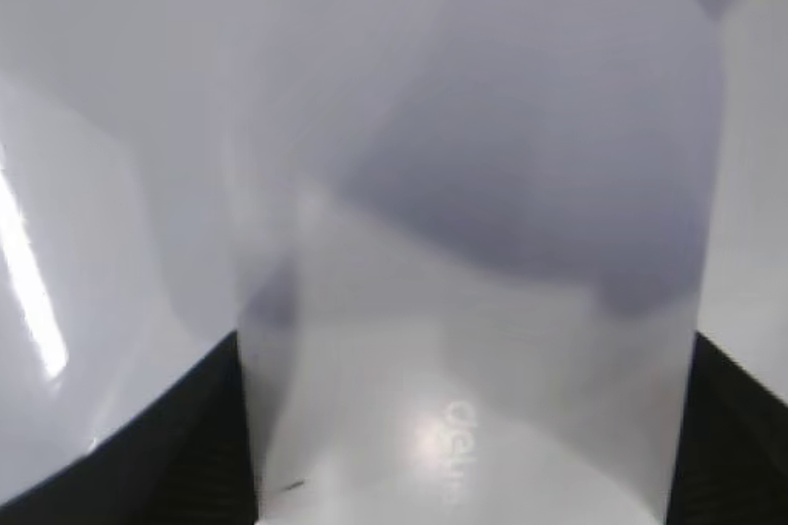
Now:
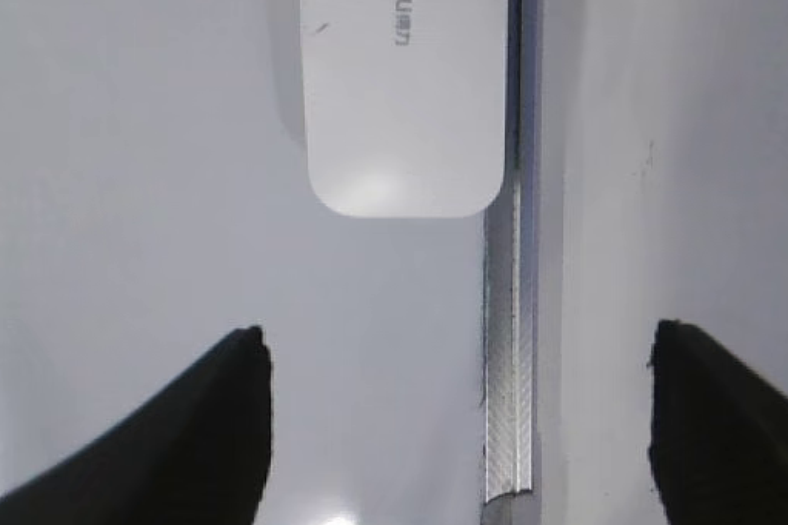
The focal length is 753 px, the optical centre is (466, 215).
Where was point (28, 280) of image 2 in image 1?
out of view
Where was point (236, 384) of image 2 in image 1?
on the gripper
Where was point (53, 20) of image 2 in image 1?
out of view
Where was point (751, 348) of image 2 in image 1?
out of view
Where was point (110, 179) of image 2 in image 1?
out of view
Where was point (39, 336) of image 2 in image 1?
out of view
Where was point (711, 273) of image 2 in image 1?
out of view
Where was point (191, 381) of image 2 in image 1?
on the gripper
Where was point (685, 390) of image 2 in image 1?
on the gripper
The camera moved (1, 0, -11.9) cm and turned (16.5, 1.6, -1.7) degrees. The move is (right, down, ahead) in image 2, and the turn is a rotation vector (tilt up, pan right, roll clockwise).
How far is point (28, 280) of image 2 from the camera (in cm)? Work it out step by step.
Match in image 1: out of view, so can't triangulate
Estimated depth ≈ 27.4 cm
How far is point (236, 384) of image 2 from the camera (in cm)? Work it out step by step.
Match in image 1: it moves with the camera, so can't triangulate
Estimated depth ≈ 10.1 cm
